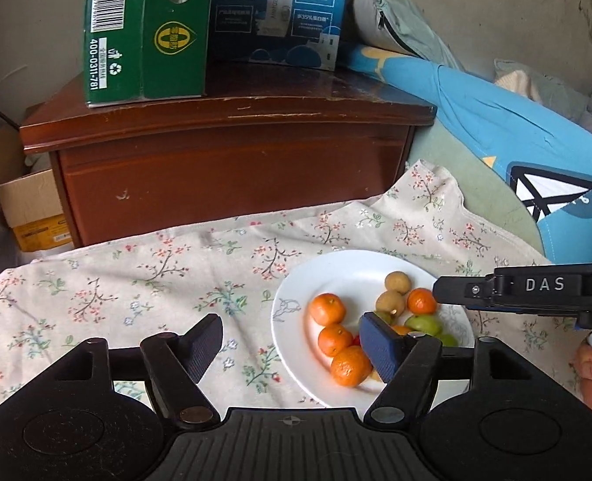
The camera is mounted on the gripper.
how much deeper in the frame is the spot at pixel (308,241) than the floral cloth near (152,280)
approx. 73 mm

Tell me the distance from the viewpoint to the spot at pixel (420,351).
approx. 91 mm

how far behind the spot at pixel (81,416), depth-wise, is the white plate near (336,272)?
approx. 297 mm

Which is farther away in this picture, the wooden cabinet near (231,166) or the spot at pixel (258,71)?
the spot at pixel (258,71)

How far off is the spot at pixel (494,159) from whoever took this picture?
approx. 327 mm

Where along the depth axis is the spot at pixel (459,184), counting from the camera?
approx. 385 mm

